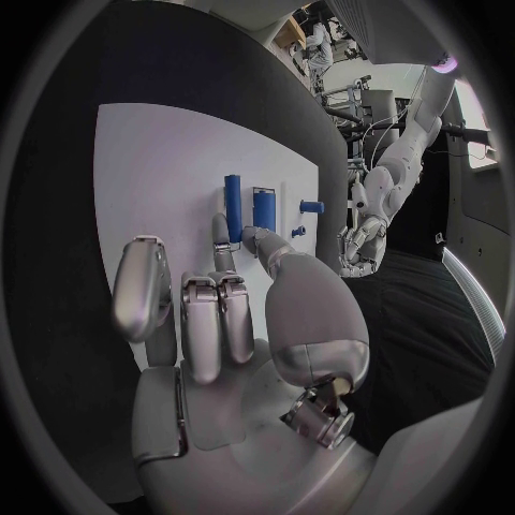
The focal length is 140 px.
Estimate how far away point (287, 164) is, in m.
0.228
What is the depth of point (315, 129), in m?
0.300
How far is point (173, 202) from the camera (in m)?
0.120
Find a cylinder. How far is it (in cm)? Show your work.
Pixel: (263, 199)
Endpoints: (253, 210), (275, 210)
Span in the image = 275 - 253 = 22 px
Real span ≈ 2.6 cm
Distance from the camera = focal length · real span / span in the image = 140 · 2.6 / 22 = 16.5 cm
